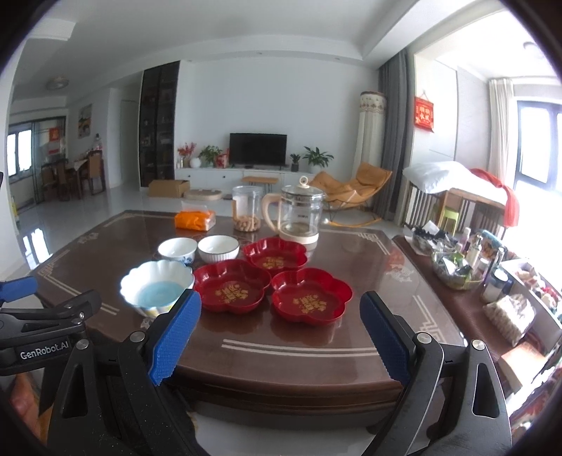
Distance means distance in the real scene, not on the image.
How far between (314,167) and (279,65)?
5.712 ft

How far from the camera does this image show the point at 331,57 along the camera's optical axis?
2.340 meters

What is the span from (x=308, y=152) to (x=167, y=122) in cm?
234.4

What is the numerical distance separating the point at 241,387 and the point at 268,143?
3.150m

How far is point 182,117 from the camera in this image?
9.510 feet

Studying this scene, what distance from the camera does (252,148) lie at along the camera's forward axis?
3062 millimetres

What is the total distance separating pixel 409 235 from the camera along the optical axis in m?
2.191

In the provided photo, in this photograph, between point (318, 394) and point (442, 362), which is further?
point (318, 394)

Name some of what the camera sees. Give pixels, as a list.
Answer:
- glass kettle [300, 217]

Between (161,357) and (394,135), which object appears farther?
(394,135)

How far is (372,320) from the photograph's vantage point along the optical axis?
0.098 meters

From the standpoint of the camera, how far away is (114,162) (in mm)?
3534

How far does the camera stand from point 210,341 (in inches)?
13.59

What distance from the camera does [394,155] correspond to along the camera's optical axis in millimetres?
2301

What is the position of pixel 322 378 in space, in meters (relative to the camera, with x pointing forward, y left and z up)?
(0.286, -0.072, -0.237)

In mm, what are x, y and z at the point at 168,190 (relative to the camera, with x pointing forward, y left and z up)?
(2930, 1650, 630)

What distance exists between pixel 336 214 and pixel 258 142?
1563 millimetres

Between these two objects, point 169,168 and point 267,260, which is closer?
point 267,260
